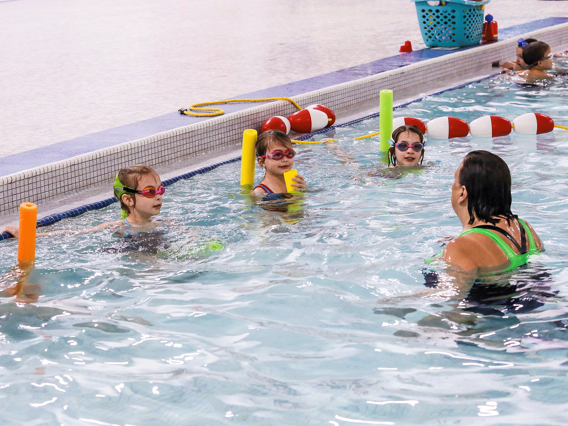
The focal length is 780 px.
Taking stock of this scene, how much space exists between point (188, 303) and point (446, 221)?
1603 mm

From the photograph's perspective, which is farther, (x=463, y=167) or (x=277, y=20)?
(x=277, y=20)

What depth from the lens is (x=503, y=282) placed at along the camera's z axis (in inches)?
123

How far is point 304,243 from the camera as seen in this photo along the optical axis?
13.0ft

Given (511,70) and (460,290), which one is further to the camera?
(511,70)

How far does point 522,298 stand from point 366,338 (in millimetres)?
644

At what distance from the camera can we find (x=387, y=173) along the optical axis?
5.08 m

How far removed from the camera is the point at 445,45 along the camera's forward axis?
8.86 meters

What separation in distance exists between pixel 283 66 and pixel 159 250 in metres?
4.26

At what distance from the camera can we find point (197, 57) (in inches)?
329

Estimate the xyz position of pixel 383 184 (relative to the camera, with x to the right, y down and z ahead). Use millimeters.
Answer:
(622, -181, 4914)

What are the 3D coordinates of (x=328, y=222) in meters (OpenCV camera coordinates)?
(0.24, 0.05, 4.26)

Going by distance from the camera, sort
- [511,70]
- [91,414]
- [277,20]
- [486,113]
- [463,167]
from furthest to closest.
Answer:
[277,20] > [511,70] > [486,113] > [463,167] > [91,414]

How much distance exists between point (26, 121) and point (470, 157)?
375 cm

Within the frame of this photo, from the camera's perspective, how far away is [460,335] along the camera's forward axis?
291 cm

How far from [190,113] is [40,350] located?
121 inches

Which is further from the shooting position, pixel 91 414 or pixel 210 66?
pixel 210 66

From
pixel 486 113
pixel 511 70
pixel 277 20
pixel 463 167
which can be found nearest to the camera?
pixel 463 167

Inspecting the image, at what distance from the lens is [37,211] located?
14.4 ft

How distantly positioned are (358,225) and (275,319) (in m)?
1.18

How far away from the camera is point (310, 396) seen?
2609 mm

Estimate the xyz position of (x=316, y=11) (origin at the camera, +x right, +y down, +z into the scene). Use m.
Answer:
(0.50, -3.17, 12.28)

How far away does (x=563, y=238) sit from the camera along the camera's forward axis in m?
3.88
